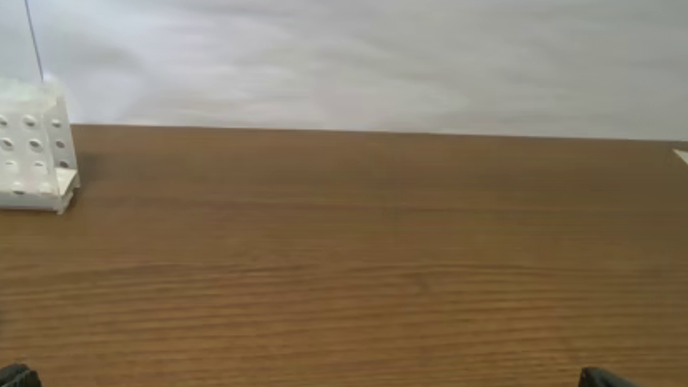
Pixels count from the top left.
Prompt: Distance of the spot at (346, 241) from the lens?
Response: 454 mm

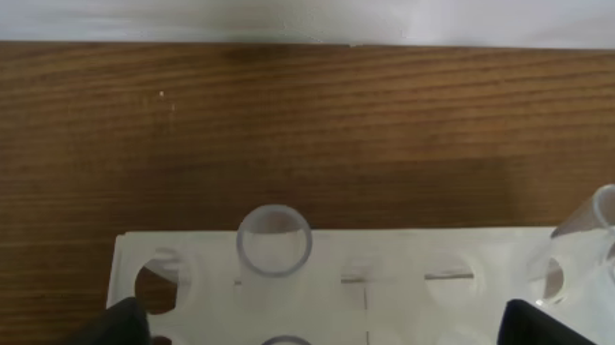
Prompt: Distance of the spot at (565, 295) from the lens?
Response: 137 mm

